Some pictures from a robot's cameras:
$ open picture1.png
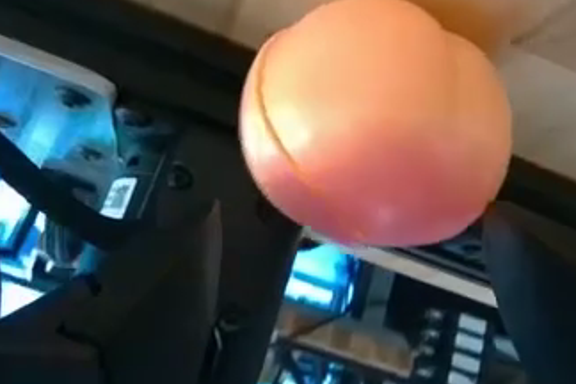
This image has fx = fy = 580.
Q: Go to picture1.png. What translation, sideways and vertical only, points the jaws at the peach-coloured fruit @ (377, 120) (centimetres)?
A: right by 0.2cm and up by 2.4cm
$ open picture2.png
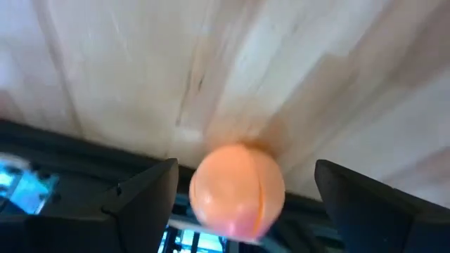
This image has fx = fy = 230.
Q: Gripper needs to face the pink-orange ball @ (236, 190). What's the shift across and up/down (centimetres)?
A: left by 0.5cm and down by 1.3cm
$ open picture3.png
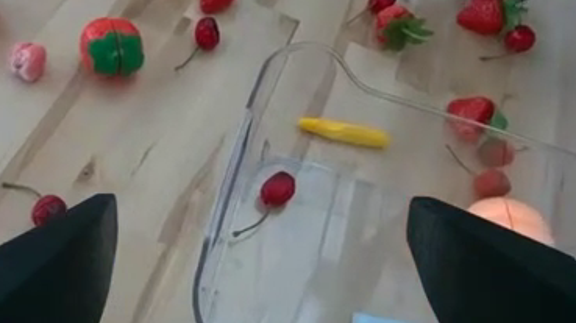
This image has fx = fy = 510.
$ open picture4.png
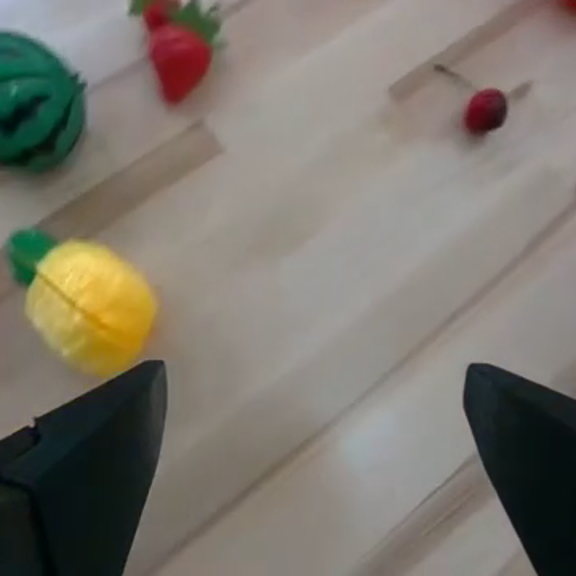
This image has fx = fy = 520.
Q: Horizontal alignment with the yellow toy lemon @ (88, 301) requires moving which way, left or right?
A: left
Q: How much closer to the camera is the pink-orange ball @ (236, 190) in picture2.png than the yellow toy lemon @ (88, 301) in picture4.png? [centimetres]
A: 9.6cm
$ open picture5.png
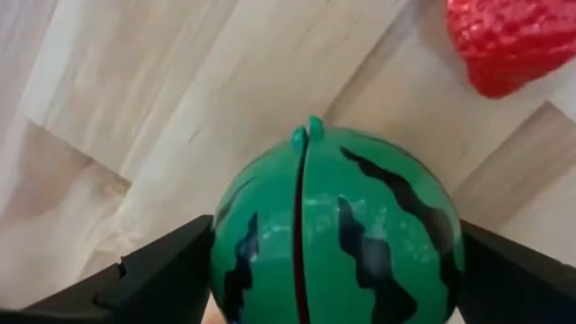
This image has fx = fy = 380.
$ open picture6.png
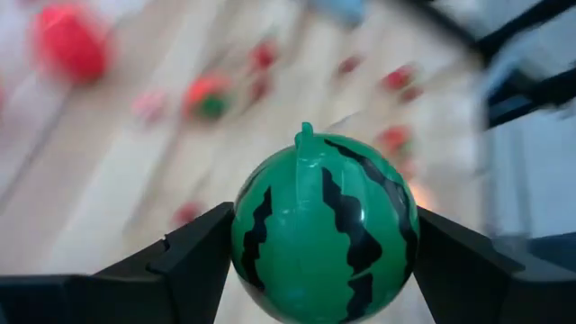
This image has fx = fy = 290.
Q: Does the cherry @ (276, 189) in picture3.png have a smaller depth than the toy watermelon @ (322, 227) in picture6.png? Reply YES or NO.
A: NO
